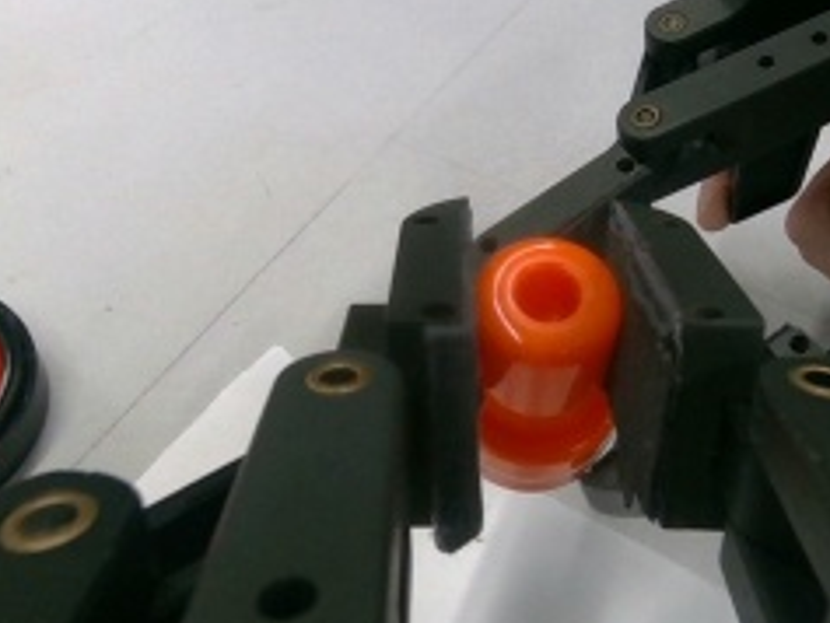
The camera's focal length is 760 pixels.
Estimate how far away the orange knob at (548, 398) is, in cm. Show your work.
Real size ≈ 3.5 cm
Opposite edges: (548, 239), (548, 488)
Size in pixels = 488 − 239 = 249 px
Distance = focal length × real size / size in pixels = 760 × 3.5 / 249 = 10.7 cm
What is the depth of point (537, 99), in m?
0.293
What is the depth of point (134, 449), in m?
0.177
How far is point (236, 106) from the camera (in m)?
0.262
